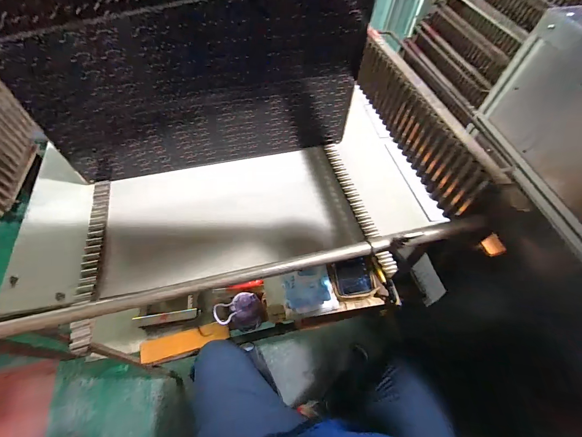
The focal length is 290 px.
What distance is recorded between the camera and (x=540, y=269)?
50.5 centimetres

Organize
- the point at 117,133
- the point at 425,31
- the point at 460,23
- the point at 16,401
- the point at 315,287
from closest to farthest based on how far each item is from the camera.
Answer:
the point at 117,133 < the point at 315,287 < the point at 460,23 < the point at 425,31 < the point at 16,401

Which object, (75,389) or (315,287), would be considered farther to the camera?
(75,389)

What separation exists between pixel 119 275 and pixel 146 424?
0.900m

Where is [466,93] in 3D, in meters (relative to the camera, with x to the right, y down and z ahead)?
(0.449, -0.322, 0.734)

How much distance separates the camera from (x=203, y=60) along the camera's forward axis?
416 millimetres

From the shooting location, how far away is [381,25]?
1.532 m

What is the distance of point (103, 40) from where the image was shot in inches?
14.41

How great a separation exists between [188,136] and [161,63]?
0.134 m

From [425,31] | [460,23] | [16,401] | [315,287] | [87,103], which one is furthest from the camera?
[16,401]

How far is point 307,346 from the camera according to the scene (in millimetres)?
1123

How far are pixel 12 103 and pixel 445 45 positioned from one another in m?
0.968

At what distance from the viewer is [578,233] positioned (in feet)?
1.396

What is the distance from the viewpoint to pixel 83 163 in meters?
0.509

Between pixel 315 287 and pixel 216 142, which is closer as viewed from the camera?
pixel 216 142

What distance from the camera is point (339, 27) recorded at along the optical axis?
43.1cm

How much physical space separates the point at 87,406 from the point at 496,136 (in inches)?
58.60

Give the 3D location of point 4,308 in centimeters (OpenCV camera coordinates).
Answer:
(-43.0, 13.5, 43.0)

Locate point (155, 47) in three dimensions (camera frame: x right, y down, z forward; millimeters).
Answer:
(-184, -232, 389)

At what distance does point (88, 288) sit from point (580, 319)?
29.85 inches

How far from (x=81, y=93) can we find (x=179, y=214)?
246 mm

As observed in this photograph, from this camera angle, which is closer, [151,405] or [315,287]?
[315,287]

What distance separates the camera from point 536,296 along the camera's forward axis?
1.717 feet
